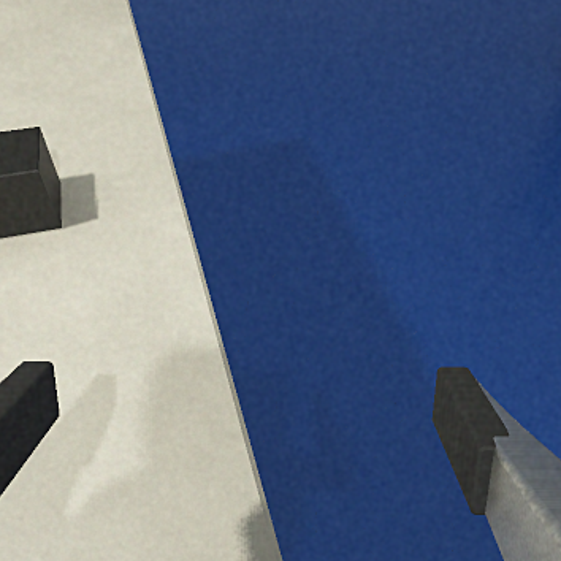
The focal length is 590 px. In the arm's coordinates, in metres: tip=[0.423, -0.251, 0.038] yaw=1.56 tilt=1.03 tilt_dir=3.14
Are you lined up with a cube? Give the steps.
Cube: at (8, 183)
Going straight down, the gripper lands at: (259, 521)
Gap right in the image: about -0.116 m
Gap up in the image: about 0.136 m
Image right, in the arm's axes = (cos(yaw), sin(yaw)) = (cos(1.56), sin(1.56)) = (0.011, 1.000)
Image up, in the arm's axes = (-sin(yaw), cos(yaw)) = (-1.000, 0.011)
Move = gap right * image right + gap up * image up = -0.116 * (0.011, 1.000) + 0.136 * (-1.000, 0.011) = (-0.137, -0.115) m
New position = tip + move = (0.423, -0.251) + (-0.137, -0.115) = (0.286, -0.366) m
Distance to move = sqrt((-0.137)^2 + (-0.115)^2) = 0.179 m
Lined up (within 0.02 m)? 0.179 >= 0.02, so no
